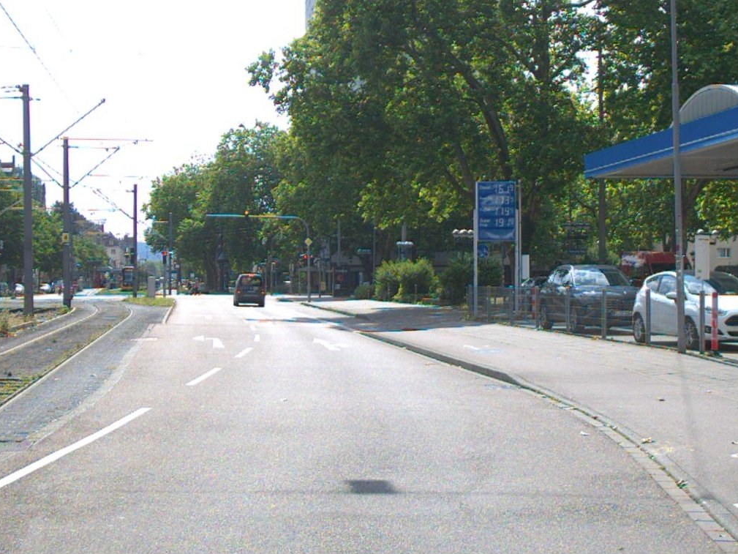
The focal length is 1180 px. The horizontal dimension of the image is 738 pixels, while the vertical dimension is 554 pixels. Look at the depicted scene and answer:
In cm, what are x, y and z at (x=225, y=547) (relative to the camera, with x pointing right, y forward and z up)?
(-84, 687, -151)

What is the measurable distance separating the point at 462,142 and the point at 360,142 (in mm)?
6756

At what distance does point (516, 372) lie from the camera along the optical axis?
62.2 feet

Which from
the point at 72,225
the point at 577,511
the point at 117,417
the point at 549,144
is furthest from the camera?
the point at 72,225

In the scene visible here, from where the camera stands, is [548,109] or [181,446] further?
[548,109]

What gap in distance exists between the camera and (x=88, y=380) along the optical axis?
1733 cm

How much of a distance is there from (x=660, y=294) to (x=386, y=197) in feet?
134

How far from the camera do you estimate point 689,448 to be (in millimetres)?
11100

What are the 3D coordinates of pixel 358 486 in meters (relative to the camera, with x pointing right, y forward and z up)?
(-0.08, 8.96, -1.51)

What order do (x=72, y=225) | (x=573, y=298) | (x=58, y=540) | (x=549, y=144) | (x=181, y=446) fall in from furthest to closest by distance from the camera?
(x=72, y=225), (x=549, y=144), (x=573, y=298), (x=181, y=446), (x=58, y=540)

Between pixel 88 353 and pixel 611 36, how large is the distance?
31.9 metres

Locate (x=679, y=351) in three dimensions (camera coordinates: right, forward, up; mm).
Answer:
(5599, 21441, -1285)

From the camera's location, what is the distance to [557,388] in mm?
16971

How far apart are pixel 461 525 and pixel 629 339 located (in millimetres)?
17571

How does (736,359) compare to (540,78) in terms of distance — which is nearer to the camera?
(736,359)

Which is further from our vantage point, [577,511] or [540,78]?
[540,78]

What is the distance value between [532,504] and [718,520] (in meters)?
1.25

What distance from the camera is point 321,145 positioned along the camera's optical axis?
5317 cm

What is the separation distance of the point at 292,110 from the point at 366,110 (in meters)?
3.39

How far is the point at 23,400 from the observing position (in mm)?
14448

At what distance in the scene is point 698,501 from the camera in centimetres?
870

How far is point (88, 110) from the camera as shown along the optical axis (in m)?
39.2

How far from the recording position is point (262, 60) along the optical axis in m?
54.2
